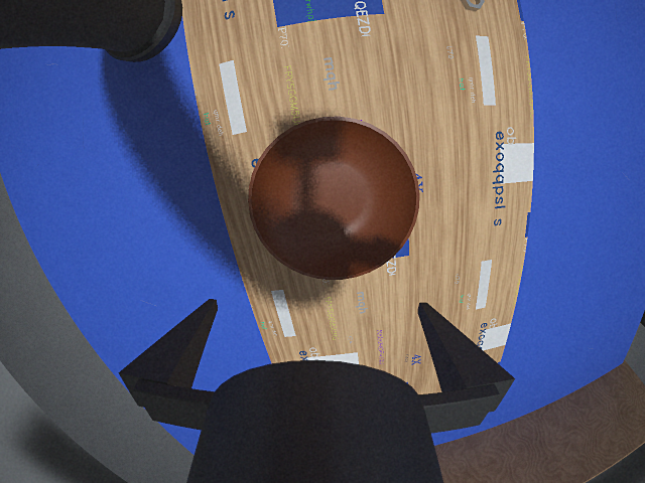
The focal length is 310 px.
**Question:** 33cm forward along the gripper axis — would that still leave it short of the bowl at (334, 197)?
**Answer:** no

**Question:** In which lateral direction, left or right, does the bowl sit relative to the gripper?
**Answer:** Hmm, right.

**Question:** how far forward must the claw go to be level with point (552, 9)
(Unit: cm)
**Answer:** About 15.4cm along the axis.

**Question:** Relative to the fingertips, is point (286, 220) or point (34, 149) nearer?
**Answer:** Point (286, 220), it's closer.

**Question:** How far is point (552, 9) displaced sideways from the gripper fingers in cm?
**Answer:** Approximately 25.0cm right.

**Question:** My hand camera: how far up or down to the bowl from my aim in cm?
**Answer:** That's 1.2cm up, gripper frame.

